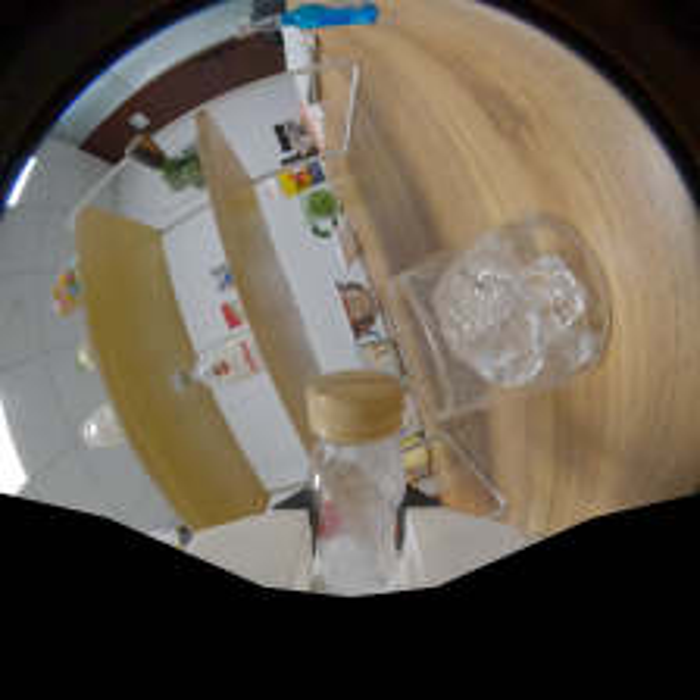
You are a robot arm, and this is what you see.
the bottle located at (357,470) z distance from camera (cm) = 9.3
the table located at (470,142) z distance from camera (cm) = 10.6
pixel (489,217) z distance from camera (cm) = 13.0
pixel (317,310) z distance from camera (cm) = 200.1
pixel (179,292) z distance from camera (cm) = 189.9
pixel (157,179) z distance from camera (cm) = 14.7
